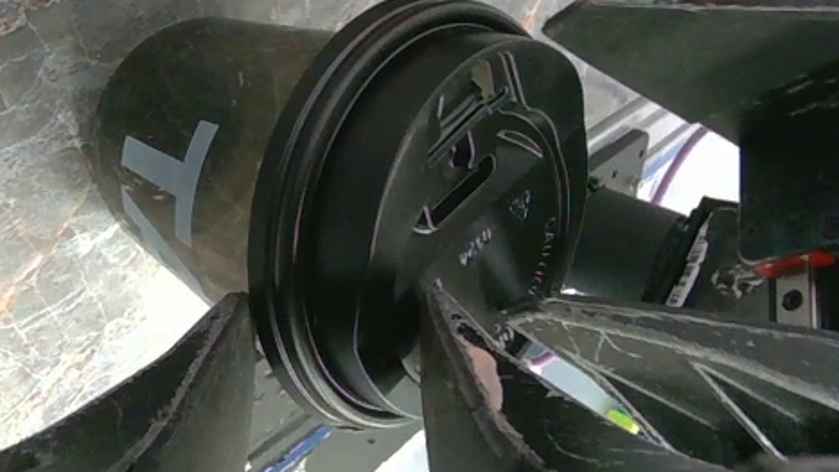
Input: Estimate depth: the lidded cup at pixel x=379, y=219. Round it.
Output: 5 inches
